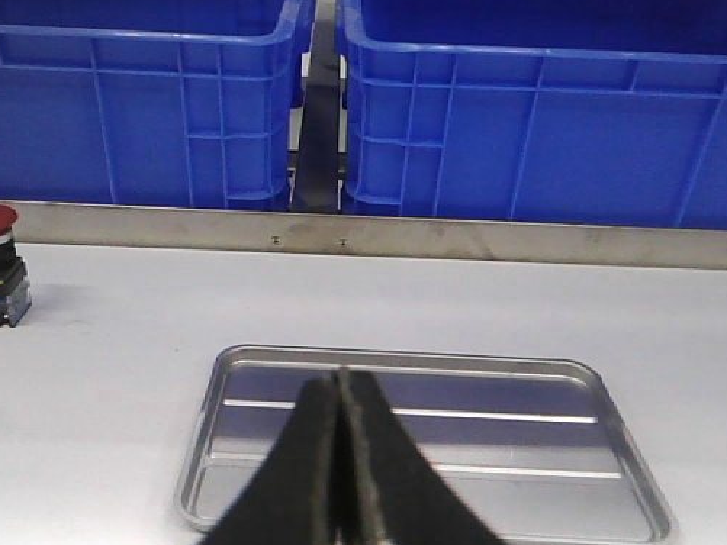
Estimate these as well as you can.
Prompt: What translation, sideways and vertical only, points the jaws at the shallow silver-grey metal tray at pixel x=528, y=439? Use a full sentence.
Response: To point right at the shallow silver-grey metal tray, I need to shift 10.7 cm to the right and 17.4 cm down.

Prompt: What's the along-axis gap between the gripper tips and the shallow silver-grey metal tray? Use a full sentence.
Response: The axial distance from the jaws to the shallow silver-grey metal tray is 23.3 cm.

